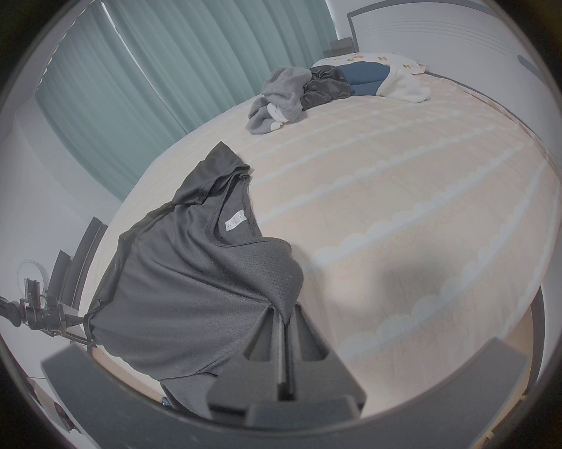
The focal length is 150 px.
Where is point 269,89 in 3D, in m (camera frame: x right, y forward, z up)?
(-0.029, 0.318, 0.359)

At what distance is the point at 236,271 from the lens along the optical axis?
0.122 meters

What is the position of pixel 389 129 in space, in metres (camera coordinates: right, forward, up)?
(0.189, 0.199, 0.166)

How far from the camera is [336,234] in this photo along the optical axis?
0.461 feet

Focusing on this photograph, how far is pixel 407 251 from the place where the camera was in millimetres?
106

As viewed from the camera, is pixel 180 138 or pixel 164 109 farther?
pixel 180 138

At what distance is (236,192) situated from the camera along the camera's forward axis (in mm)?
232

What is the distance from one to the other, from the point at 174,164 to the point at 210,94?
3.514 feet

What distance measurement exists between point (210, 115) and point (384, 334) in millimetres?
1756

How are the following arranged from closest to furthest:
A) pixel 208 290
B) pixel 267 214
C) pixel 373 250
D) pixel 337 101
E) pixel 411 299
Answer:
pixel 411 299 < pixel 373 250 < pixel 208 290 < pixel 267 214 < pixel 337 101

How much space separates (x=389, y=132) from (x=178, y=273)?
1.253ft

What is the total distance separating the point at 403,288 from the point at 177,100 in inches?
72.27

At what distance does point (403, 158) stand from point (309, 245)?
0.572 ft

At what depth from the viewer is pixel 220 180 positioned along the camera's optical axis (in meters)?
0.231

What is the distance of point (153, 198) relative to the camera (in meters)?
0.411

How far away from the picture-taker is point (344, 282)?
114 millimetres

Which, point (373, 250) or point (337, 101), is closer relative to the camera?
point (373, 250)

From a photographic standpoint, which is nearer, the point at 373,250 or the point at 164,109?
the point at 373,250

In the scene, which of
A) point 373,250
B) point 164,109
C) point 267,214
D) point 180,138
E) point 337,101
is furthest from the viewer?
point 180,138

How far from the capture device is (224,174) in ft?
0.747

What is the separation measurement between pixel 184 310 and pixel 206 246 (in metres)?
0.078

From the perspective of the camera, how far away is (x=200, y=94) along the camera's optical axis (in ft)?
3.298

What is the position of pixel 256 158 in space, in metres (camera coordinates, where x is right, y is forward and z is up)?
(-0.046, 0.277, 0.129)
